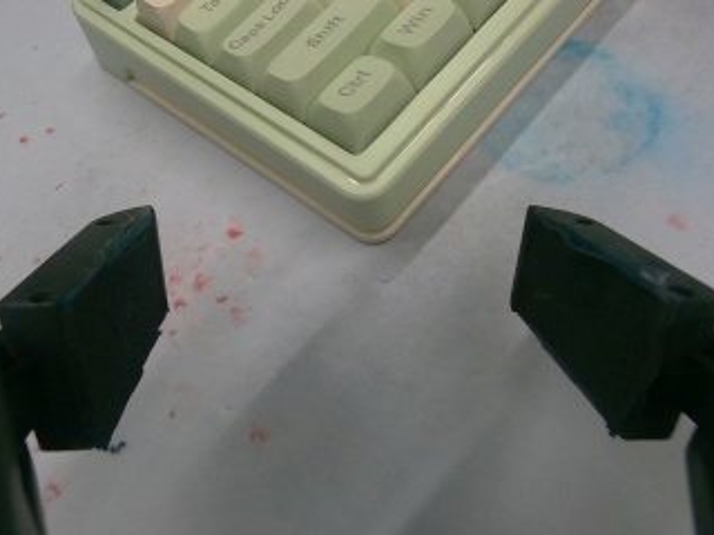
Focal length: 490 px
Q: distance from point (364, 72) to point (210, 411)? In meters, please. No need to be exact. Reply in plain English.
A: Measured in 3D, the distance from point (364, 72) to point (210, 411) is 0.09m.
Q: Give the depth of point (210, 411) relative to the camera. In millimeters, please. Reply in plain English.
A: Relative to the camera, point (210, 411) sits at a depth of 118mm.
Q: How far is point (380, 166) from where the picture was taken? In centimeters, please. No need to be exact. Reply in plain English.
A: Along the camera's viewing axis, point (380, 166) is 11cm out.
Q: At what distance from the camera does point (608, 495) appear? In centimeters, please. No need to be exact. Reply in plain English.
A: The z-distance from the camera to point (608, 495) is 10cm.
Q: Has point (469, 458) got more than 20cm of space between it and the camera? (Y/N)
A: N
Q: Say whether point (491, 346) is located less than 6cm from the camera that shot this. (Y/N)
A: N
